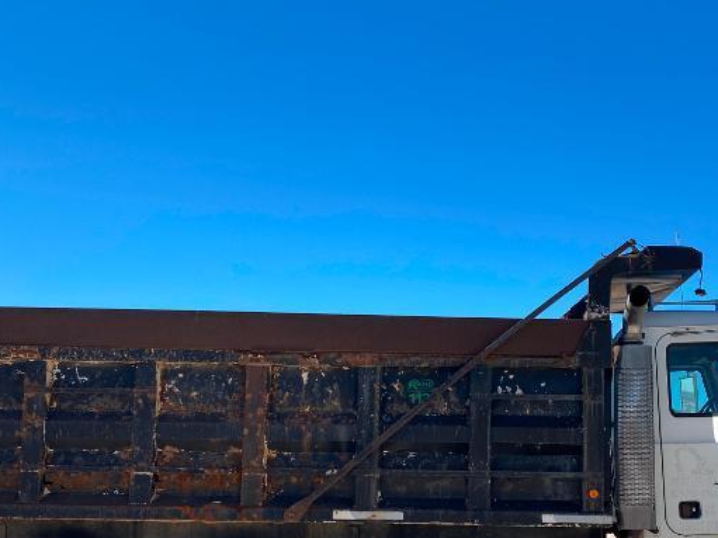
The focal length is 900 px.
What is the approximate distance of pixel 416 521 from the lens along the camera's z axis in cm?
678

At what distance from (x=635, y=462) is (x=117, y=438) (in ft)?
13.4

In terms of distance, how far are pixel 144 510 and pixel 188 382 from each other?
3.42 ft

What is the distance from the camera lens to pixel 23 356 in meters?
7.51

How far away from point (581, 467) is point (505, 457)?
59 cm

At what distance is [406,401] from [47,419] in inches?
112

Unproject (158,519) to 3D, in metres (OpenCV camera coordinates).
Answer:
(-1.55, 1.96, 7.09)

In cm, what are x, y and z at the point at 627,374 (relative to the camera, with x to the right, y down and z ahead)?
(215, 85, 699)

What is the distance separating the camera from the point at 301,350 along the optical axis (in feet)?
23.6

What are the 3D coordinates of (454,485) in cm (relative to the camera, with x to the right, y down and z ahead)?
(74, 168, 681)

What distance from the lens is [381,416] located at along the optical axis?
23.0 feet

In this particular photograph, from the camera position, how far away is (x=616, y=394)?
6979 mm

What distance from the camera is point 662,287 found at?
754cm

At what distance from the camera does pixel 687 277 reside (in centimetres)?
733

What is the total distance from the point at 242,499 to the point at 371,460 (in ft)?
3.43

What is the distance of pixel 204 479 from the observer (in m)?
7.11

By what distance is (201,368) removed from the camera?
23.8 feet

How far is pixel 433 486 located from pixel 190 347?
221cm
